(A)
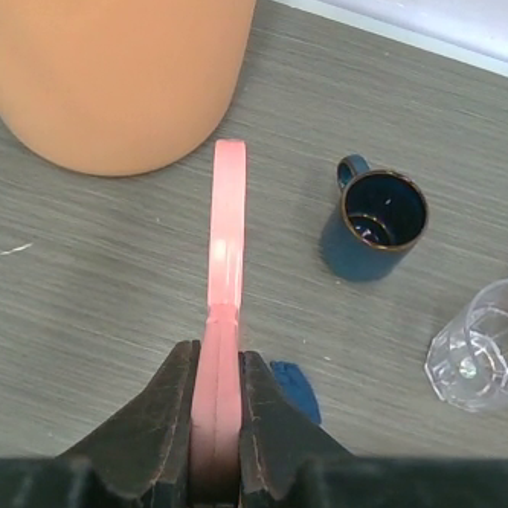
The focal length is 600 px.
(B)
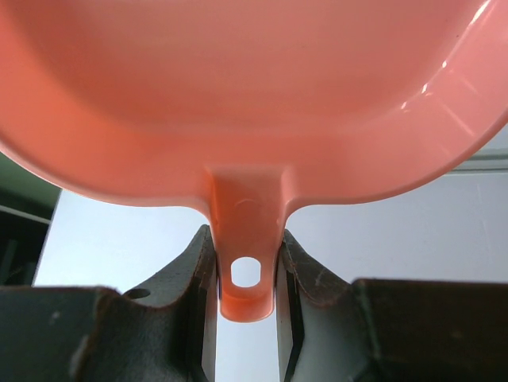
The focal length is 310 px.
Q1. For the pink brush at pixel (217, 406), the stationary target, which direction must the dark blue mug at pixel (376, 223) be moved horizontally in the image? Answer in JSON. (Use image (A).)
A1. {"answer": "left"}

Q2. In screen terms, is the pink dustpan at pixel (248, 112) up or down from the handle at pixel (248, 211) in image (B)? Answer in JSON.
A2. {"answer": "up"}

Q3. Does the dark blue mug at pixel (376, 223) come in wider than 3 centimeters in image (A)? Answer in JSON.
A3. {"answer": true}

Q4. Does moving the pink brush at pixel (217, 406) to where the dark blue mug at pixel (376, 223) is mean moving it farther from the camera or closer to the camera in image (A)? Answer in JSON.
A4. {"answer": "farther"}

